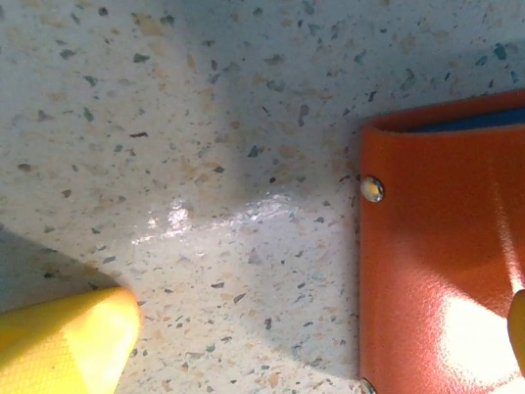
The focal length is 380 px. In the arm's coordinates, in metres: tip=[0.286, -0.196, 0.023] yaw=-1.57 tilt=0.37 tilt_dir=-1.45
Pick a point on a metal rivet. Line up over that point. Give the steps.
Metal rivet: at (370, 184)
Spot straight below the gripper: (299, 272)
Error right in the picture ~ 0.014 m
Error up in the picture ~ 0.031 m
Picture right, in the arm's axes = (cos(yaw), sin(yaw)) = (cos(-1.57), sin(-1.57)) = (0.001, -1.000)
Picture up, in the arm's axes = (-sin(yaw), cos(yaw)) = (1.000, 0.001)
Move = error right * picture right + error up * picture up = 0.014 * (0.001, -1.000) + 0.031 * (1.000, 0.001) = (0.031, -0.014) m
Goal = tip + move = (0.286, -0.196) + (0.031, -0.014) = (0.317, -0.210) m
Distance to move = sqrt(0.031**2 + (-0.014)**2) = 0.034 m
Already lined up (within 0.02 m)? 0.034 >= 0.02, so no
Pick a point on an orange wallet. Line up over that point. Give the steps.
Orange wallet: at (473, 213)
Spot straight below the gripper: (299, 272)
Error right in the picture ~ 0.039 m
Error up in the picture ~ 0.021 m
Picture right, in the arm's axes = (cos(yaw), sin(yaw)) = (cos(-1.57), sin(-1.57)) = (0.001, -1.000)
Picture up, in the arm's axes = (-sin(yaw), cos(yaw)) = (1.000, 0.001)
Move = error right * picture right + error up * picture up = 0.039 * (0.001, -1.000) + 0.021 * (1.000, 0.001) = (0.021, -0.039) m
Goal = tip + move = (0.286, -0.196) + (0.021, -0.039) = (0.307, -0.235) m
Distance to move = sqrt(0.021**2 + (-0.039)**2) = 0.044 m
Already lined up (within 0.02 m)? 0.044 >= 0.02, so no
